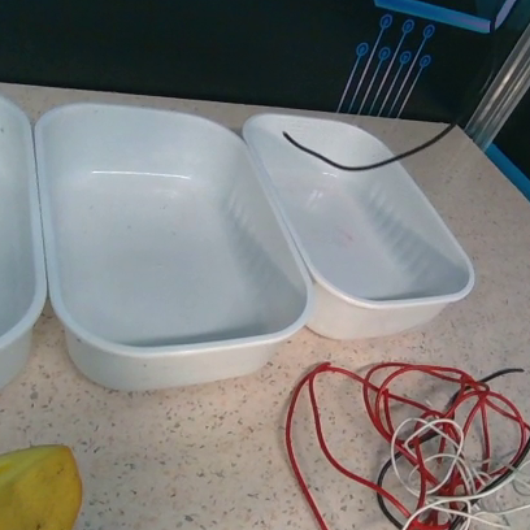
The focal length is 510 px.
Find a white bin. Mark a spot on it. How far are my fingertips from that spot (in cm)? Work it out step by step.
Where the fingertips would meet: pixel (327, 477), depth ≈ 9.3 cm
White bin: pixel (181, 286), depth ≈ 39.1 cm
Forward = object depth - fingertip depth = 39.1 - 9.3 = 29.8 cm
Right of the fingertips ≈ -10.9 cm
Down from the fingertips ≈ -3.8 cm
Distance = √(forward² + right² + down²) = √(29.8² + (-10.9)² + (-3.8)²) = 32.0 cm
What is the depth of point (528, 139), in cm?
79.3
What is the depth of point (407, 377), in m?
0.416
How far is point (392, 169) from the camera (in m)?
0.519
